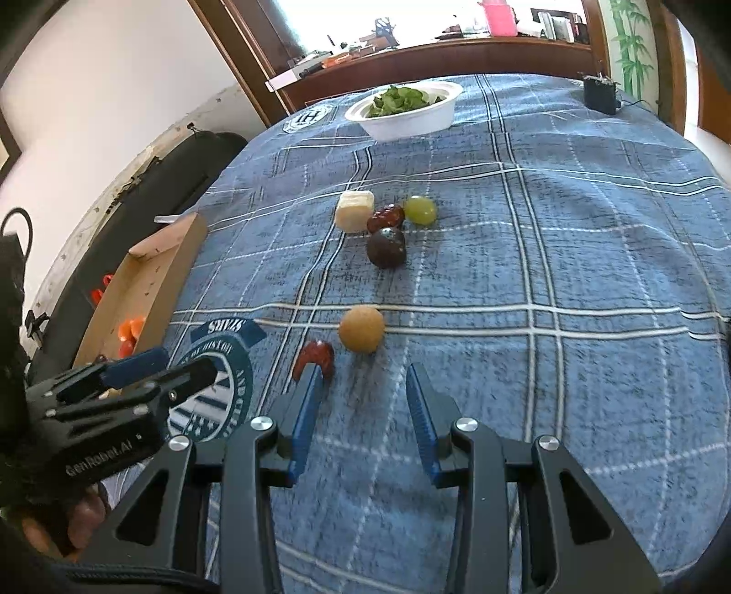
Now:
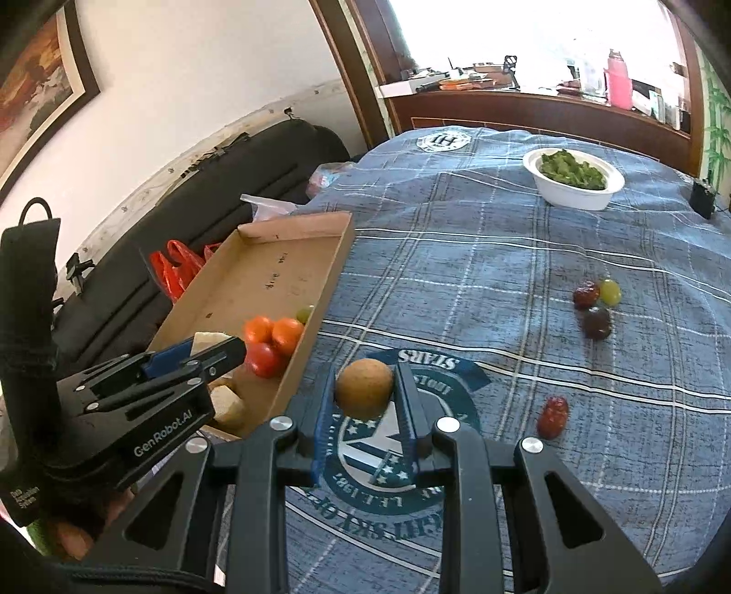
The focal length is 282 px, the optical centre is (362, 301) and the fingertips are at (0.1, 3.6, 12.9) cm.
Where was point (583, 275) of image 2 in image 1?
[393, 202]
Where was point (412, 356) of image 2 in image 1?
[217, 325]
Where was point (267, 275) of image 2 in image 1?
[147, 285]
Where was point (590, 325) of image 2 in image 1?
[372, 253]
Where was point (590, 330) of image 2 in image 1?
[374, 259]
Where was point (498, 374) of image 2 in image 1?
[273, 327]
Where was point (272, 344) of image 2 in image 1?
[133, 340]
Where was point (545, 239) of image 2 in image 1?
[361, 179]
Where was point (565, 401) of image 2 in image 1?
[329, 345]
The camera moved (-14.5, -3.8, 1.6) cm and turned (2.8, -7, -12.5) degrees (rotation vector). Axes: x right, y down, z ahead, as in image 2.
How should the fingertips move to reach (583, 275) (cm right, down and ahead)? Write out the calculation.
Match in image 1: (393, 202)
Lens distortion: too large to triangulate
Estimated depth ≈ 21.2 cm
Right of the camera ≈ 21.7 cm
Down from the camera ≈ -2.5 cm
Offset = (right, down, depth) - fingertips = (21.7, -2.5, 21.2) - (0.1, 3.6, 12.9) = (21.6, -6.1, 8.3) cm
Between the fingers? no
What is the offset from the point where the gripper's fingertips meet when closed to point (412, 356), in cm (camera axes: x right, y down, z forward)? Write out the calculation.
Match in image 1: (217, 325)
Lens distortion: too large to triangulate
Estimated depth ≈ 22.5 cm
Right of the camera ≈ 4.1 cm
Down from the camera ≈ 4.5 cm
Offset = (right, down, depth) - fingertips = (4.1, 4.5, 22.5) - (0.1, 3.6, 12.9) = (4.0, 0.9, 9.6) cm
Between the fingers? no
